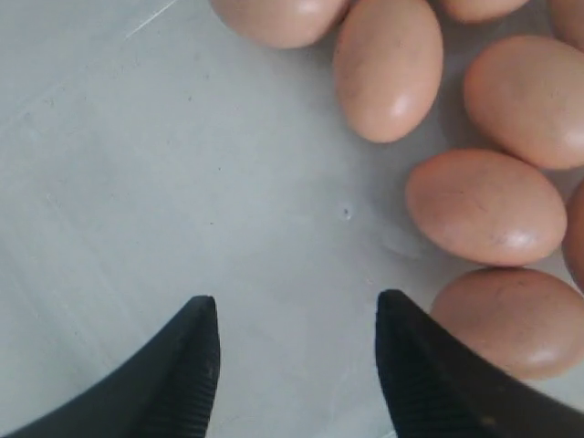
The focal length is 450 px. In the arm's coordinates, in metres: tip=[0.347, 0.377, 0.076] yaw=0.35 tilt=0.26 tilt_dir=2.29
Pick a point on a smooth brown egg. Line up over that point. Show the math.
Smooth brown egg: at (517, 317)
Spot straight below the gripper: (308, 248)
Gap right in the picture: about 0.076 m
Gap up in the picture: about -0.010 m
Picture right, in the arm's axes = (cos(yaw), sin(yaw)) = (cos(0.35), sin(0.35)) = (0.939, 0.343)
Picture up, in the arm's axes = (-sin(yaw), cos(yaw)) = (-0.343, 0.939)
Move = gap right * picture right + gap up * picture up = 0.076 * (0.939, 0.343) + (-0.010) * (-0.343, 0.939) = (0.075, 0.017) m
Goal = tip + move = (0.347, 0.377) + (0.075, 0.017) = (0.422, 0.394) m
Distance to move = sqrt(0.075^2 + 0.017^2) = 0.077 m
Lined up already (within 0.02 m)? 0.077 >= 0.02, so no
